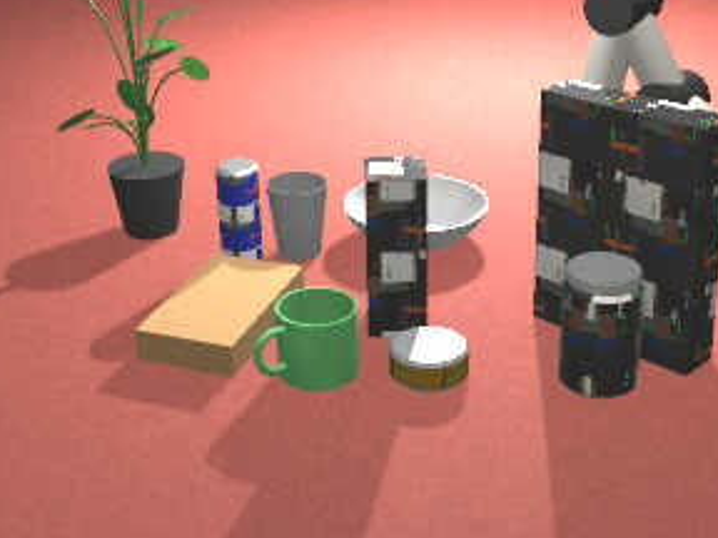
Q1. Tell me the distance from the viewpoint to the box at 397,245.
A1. About 4.5 feet.

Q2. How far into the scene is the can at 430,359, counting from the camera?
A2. About 4.3 feet.

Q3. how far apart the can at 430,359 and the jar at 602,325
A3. About 0.6 feet.

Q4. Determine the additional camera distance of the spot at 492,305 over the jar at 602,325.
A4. About 0.8 feet.

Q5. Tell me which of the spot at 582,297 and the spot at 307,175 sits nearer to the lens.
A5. The spot at 582,297.

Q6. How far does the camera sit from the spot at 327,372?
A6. About 4.3 feet.

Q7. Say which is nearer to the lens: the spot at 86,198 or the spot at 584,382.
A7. The spot at 584,382.

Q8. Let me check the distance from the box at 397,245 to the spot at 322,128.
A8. About 2.3 feet.

